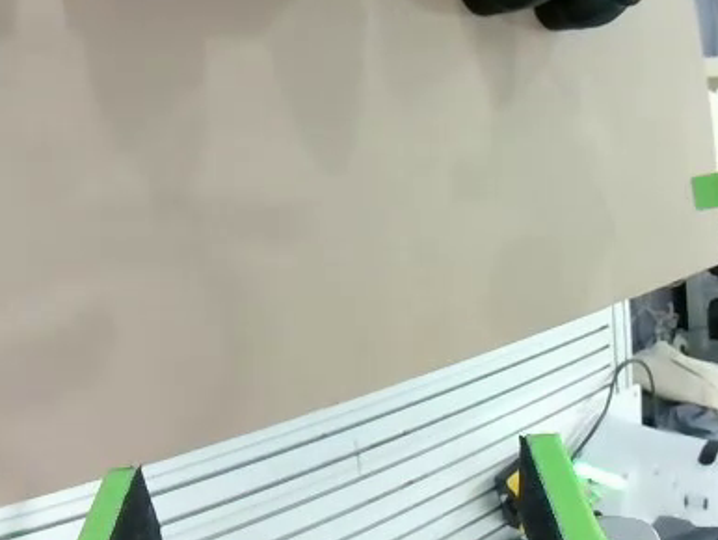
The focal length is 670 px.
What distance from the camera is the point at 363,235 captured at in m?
0.512

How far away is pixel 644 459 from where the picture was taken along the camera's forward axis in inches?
32.37

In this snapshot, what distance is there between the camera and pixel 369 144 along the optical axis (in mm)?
513

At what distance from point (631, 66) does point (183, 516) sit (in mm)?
704

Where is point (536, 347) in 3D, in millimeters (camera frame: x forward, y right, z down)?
(855, 232, 100)

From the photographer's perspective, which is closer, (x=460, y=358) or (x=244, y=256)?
(x=244, y=256)

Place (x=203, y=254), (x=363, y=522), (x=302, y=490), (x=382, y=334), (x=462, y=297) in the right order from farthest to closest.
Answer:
(x=363, y=522) → (x=302, y=490) → (x=462, y=297) → (x=382, y=334) → (x=203, y=254)

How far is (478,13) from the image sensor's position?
582 millimetres

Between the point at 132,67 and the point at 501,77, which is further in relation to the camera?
the point at 501,77

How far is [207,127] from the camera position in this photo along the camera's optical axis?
0.432 metres

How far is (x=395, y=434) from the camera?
28.28 inches

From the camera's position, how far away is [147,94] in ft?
1.335

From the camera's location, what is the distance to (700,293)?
2.494m

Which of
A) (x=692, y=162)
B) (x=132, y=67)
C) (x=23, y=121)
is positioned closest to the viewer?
(x=23, y=121)

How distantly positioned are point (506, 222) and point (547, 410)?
37.1 cm

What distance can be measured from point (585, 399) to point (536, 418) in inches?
4.41

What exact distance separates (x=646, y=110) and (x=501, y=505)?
20.96 inches

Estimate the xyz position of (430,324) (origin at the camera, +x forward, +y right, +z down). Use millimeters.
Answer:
(556, 60, 45)

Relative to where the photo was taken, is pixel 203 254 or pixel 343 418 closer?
pixel 203 254

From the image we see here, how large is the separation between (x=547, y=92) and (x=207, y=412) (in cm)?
45.2

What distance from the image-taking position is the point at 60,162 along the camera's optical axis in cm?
37.4

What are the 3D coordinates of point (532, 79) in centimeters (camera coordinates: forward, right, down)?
(63.2, 17.2, -18.7)

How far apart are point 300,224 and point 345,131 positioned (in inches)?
3.20
